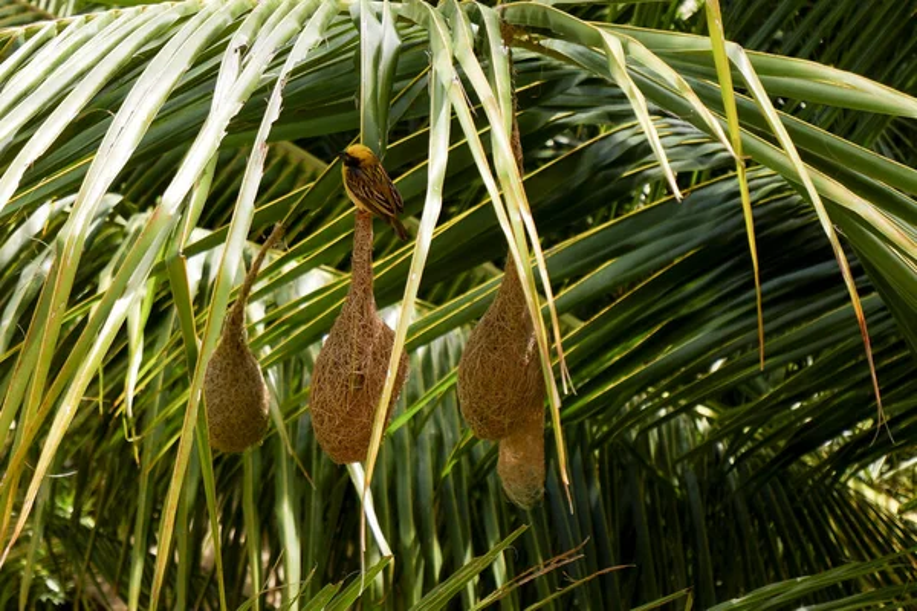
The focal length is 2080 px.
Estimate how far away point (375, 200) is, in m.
2.707
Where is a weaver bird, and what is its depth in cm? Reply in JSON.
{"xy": [372, 187], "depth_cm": 269.4}
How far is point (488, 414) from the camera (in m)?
2.929
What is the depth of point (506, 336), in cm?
294.9
